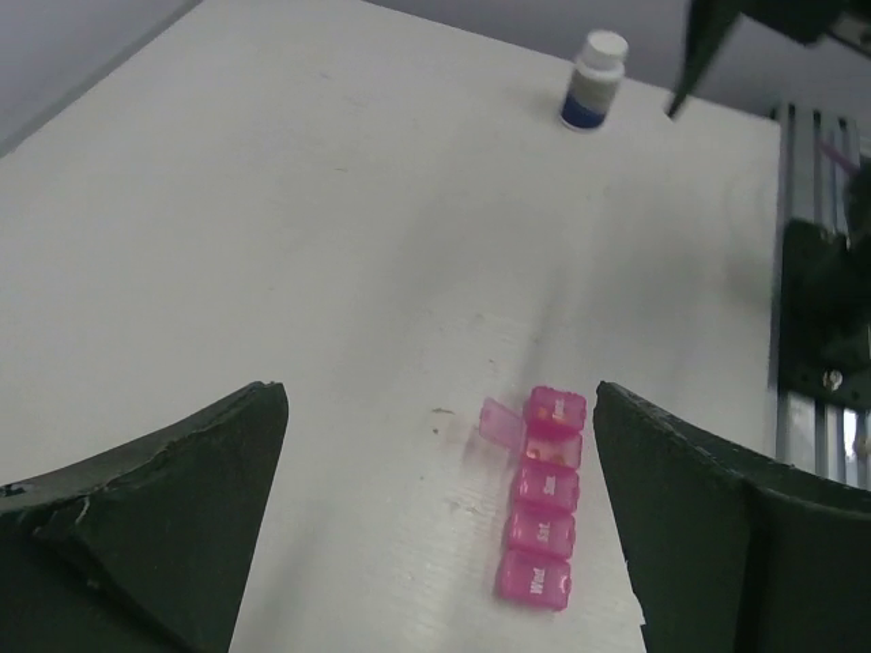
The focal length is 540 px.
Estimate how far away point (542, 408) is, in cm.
37.7
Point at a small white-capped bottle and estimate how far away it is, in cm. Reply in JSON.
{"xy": [600, 71], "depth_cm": 51.9}
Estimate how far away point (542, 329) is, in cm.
43.9
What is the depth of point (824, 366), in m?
0.437
